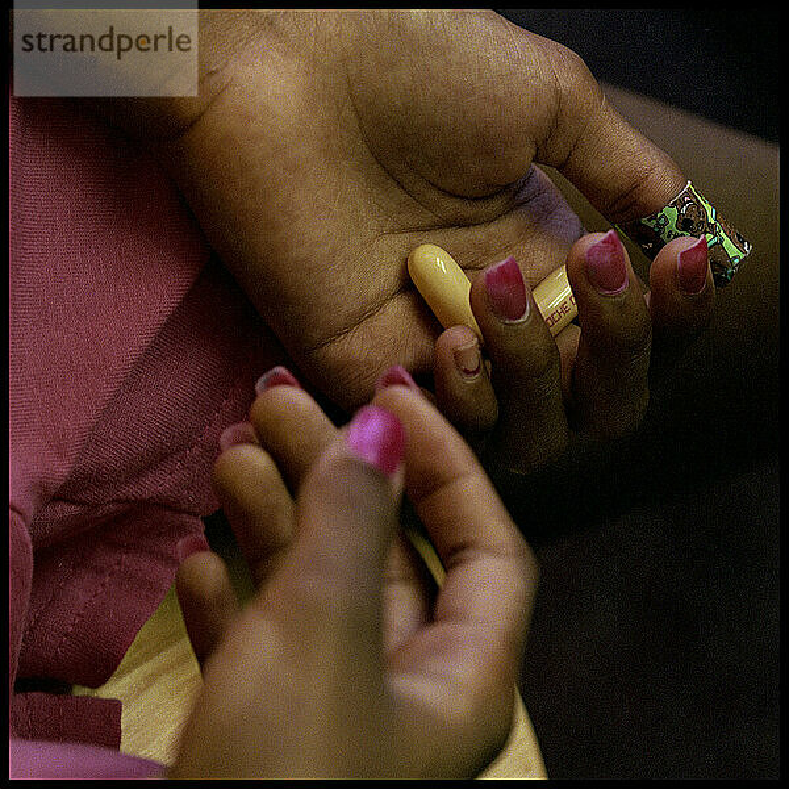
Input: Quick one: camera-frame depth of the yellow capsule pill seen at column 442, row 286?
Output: Looks like 278 mm.
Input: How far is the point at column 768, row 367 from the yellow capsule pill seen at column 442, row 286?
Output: roughly 102 mm
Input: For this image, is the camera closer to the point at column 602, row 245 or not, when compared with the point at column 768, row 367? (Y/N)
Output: Y
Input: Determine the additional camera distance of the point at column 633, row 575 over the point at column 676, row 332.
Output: 116 mm more distance.
